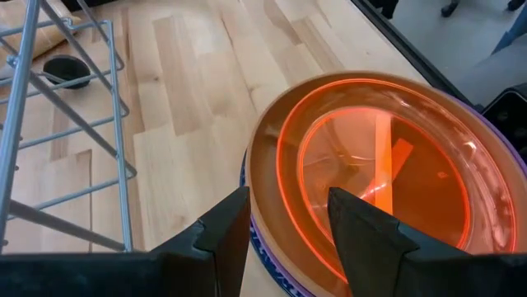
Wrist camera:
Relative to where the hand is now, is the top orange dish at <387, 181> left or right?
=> right
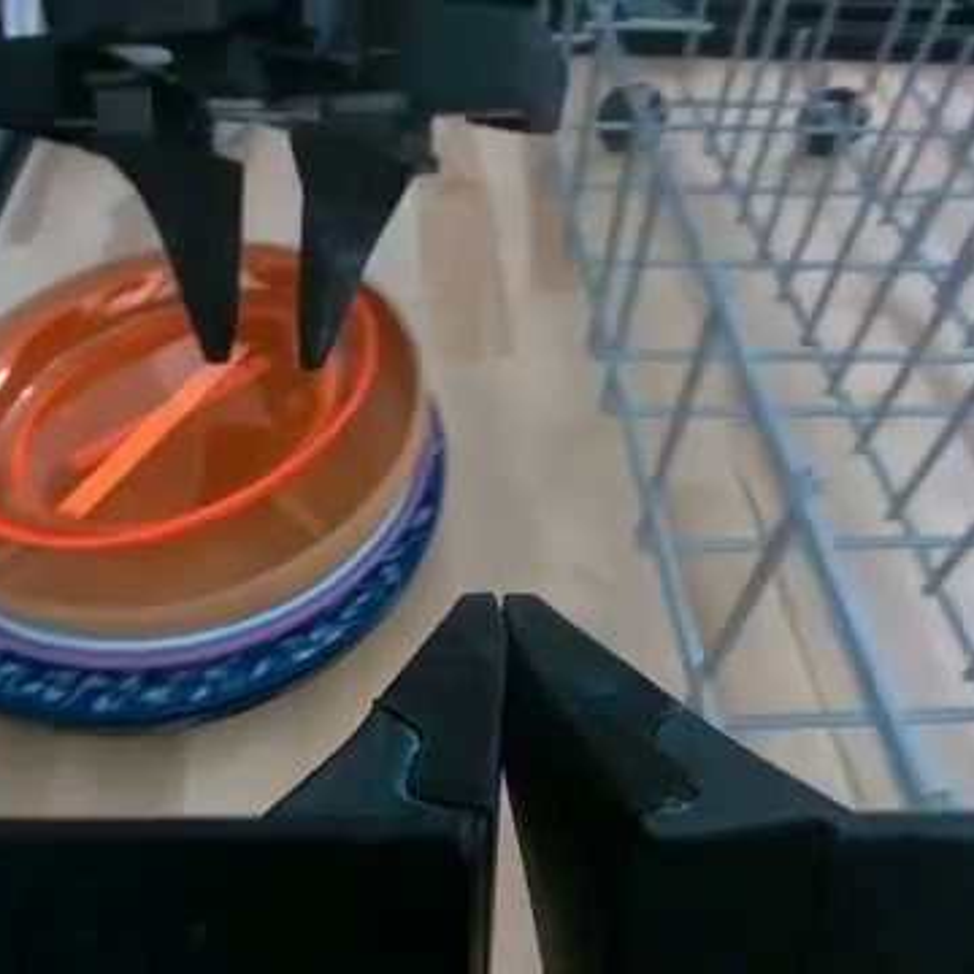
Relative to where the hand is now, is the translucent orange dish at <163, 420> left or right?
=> left
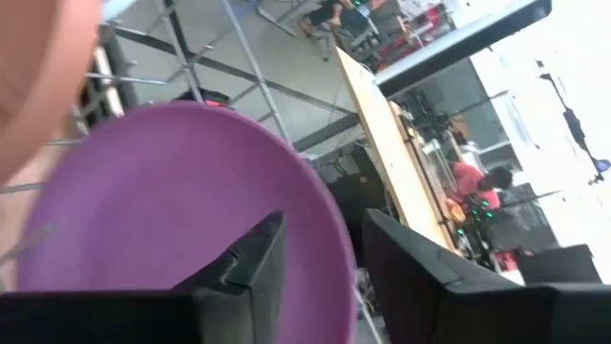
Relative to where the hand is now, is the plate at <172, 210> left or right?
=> left
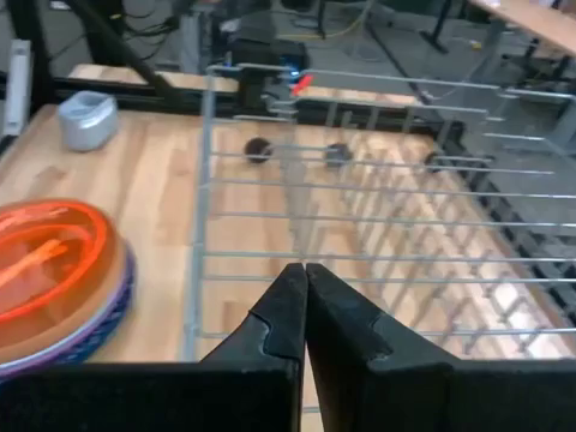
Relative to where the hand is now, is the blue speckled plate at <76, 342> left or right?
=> left
